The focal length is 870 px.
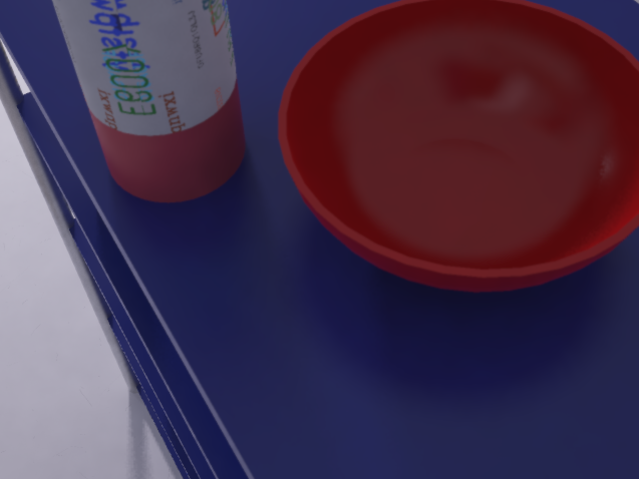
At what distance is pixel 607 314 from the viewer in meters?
0.318

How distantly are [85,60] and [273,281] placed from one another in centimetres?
10.6

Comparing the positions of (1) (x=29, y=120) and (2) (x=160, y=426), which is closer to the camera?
(1) (x=29, y=120)

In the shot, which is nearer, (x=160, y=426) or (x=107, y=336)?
(x=107, y=336)

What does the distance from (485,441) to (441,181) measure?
4.32 inches

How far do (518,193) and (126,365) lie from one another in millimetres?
632

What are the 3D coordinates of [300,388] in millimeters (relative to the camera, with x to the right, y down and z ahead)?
(-7, 52, 303)

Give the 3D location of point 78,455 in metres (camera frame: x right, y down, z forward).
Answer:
(-0.253, 0.227, 0.902)

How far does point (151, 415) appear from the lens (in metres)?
0.913

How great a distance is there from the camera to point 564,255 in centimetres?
31.4

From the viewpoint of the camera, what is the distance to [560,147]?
35.4 centimetres

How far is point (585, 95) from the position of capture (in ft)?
1.147

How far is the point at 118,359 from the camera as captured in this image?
2.895ft

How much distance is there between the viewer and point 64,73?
0.403 metres

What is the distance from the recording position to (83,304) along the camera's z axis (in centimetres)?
101.5

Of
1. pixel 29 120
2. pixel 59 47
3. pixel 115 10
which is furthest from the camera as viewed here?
pixel 29 120

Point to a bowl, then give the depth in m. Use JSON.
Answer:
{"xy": [475, 140], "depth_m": 0.365}

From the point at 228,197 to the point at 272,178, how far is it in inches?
0.80
